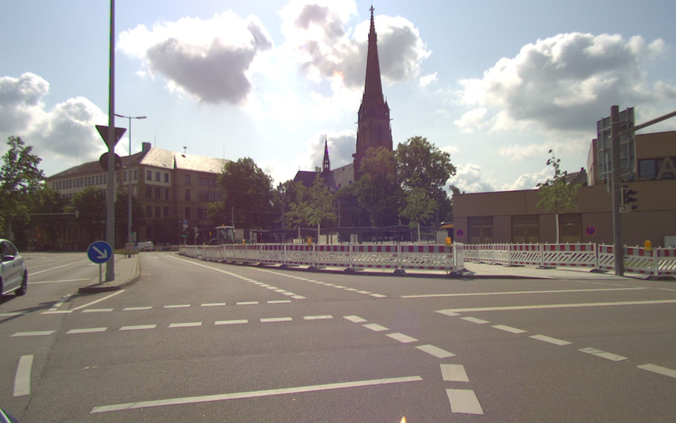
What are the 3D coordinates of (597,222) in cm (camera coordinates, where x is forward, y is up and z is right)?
(2654, -67, 1670)

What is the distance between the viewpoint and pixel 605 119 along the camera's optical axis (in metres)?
16.6

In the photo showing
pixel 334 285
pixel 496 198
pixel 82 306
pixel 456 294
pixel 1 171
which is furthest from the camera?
pixel 1 171

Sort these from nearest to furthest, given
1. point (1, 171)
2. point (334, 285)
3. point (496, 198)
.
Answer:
point (334, 285) < point (496, 198) < point (1, 171)

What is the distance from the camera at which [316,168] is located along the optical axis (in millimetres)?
26379

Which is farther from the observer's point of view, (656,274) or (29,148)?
(29,148)

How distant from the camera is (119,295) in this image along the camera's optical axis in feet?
32.7

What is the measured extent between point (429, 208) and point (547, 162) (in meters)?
6.77

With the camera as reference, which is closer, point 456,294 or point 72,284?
point 456,294

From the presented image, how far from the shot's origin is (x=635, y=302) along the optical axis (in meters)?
8.38

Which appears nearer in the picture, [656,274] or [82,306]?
[82,306]

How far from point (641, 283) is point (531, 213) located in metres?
16.8

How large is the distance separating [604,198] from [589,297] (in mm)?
20883

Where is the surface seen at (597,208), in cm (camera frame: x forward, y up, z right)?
(2657, 19, 1669)

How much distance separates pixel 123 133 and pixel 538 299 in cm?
1234

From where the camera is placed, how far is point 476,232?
30.5m

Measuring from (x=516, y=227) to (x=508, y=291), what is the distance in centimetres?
2060

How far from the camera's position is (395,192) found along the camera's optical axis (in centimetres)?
7646

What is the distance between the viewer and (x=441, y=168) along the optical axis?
2968 inches

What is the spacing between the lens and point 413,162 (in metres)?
75.5

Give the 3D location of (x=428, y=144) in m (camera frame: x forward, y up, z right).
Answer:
(79.27, 12.45, 17.39)

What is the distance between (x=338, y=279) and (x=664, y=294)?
9.06 m

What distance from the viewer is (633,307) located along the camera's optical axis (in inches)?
305
